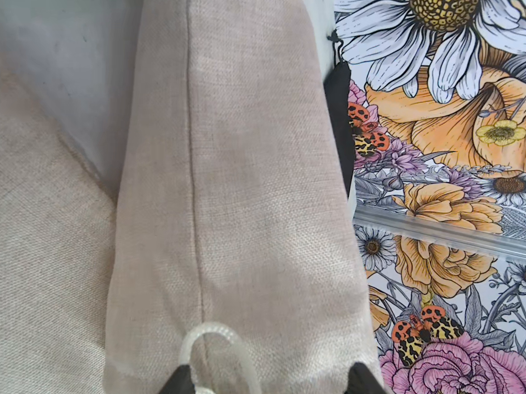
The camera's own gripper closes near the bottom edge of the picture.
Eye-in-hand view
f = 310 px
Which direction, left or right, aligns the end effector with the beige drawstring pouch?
left
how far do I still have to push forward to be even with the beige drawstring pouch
0.039 m
